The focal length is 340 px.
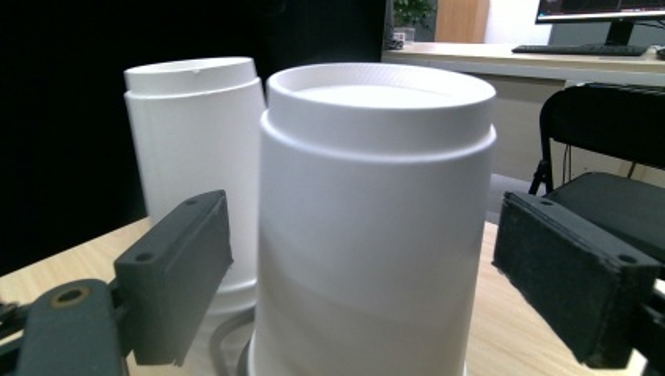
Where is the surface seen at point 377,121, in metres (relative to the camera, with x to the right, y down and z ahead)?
(0.009, -0.014, 0.071)

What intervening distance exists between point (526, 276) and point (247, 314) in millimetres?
140

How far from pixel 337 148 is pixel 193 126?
0.321 ft

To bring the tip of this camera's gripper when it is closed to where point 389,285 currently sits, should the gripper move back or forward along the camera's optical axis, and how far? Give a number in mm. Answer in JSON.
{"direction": "back", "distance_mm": 27}

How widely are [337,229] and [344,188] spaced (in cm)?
1.0

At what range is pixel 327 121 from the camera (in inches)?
2.81

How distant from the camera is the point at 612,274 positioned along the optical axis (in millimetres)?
62

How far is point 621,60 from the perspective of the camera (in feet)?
3.726

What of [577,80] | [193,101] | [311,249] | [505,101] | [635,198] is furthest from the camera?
[505,101]

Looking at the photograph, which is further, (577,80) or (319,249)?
(577,80)

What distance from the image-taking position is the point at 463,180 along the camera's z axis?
0.274ft

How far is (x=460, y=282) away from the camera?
9.7cm

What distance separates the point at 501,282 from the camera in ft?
1.203

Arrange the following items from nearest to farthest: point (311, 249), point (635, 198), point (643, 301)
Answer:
point (643, 301)
point (311, 249)
point (635, 198)

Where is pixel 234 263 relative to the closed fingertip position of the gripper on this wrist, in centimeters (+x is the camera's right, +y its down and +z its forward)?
(-5.9, 3.3, 6.3)

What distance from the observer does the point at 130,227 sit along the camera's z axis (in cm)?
49.7

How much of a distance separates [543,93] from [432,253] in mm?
1470

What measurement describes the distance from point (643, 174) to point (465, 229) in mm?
1505

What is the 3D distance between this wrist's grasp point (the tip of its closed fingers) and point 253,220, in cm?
8.2

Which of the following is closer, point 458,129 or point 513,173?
point 458,129

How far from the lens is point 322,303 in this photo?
0.247 feet

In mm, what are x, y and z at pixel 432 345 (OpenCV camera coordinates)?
(29, 46, 98)

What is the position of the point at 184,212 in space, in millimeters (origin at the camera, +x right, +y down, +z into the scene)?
(-36, 6, 84)

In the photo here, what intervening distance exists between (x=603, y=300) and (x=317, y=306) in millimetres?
56

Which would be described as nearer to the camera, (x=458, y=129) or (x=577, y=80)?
(x=458, y=129)

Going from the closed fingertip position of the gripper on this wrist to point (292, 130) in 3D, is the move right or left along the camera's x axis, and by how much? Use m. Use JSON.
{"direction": "left", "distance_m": 0.019}

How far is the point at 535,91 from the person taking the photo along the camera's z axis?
4.242 feet
